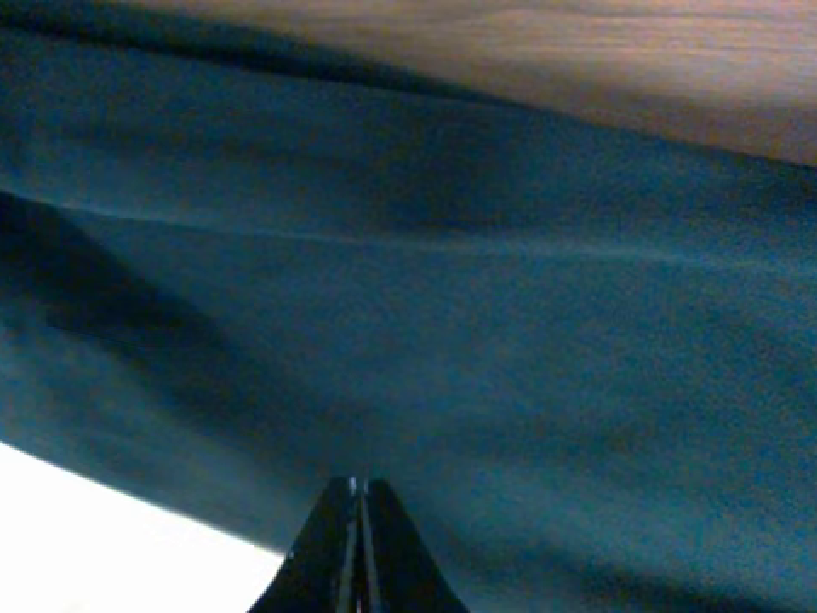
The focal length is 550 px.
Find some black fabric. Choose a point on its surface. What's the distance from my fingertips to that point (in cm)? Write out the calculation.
Where the fingertips would meet: at (356, 507), depth ≈ 9.5 cm
Black fabric: at (251, 280), depth ≈ 19.5 cm
Forward = object depth − fingertip depth = 19.5 − 9.5 = 10.0 cm
Right of the fingertips ≈ -3.7 cm
Down from the fingertips ≈ -4.3 cm
Straight-line distance = √(forward² + right² + down²) = √(10.0² + (-3.7)² + (-4.3)²) = 11.5 cm
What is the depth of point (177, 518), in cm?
23.7
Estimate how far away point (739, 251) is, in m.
0.130
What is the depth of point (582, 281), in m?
0.150
